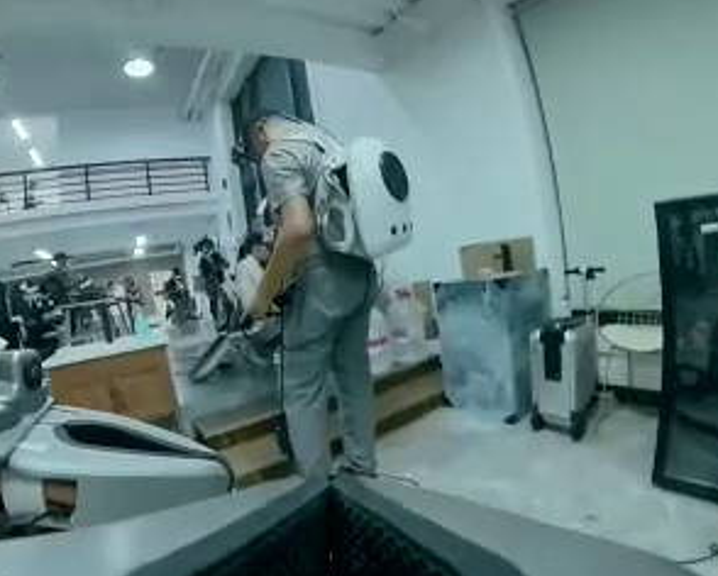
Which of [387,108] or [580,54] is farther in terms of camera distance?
[387,108]

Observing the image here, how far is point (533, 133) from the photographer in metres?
2.174

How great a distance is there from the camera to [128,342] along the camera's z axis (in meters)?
1.698

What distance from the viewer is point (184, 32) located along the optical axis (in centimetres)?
202.4

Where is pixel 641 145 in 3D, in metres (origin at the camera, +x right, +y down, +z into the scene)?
(1.637, -0.828, 1.793)

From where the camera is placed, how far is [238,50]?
2.384 meters

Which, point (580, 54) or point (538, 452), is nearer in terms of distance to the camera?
point (538, 452)

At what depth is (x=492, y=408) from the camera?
2.044 meters

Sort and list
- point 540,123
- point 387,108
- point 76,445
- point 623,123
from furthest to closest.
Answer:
point 387,108 > point 540,123 > point 623,123 > point 76,445

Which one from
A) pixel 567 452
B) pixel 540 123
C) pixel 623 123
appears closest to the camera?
pixel 567 452

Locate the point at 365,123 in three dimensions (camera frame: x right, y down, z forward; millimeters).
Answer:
(71, -1570, 3346)

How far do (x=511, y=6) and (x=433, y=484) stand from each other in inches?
119.26

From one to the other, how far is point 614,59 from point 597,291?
1430mm

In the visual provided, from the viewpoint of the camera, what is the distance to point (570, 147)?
213.4cm

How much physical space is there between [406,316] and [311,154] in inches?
71.45

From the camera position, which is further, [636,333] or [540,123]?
[540,123]

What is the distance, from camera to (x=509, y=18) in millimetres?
2168

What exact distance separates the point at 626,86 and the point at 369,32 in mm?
2101

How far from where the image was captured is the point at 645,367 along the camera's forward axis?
1.738 m

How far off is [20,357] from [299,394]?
1.214m

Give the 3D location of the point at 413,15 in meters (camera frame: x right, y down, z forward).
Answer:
(0.457, -2.138, 2.524)

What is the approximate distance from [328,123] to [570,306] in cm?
297.4

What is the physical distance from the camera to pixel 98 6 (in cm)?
164.3
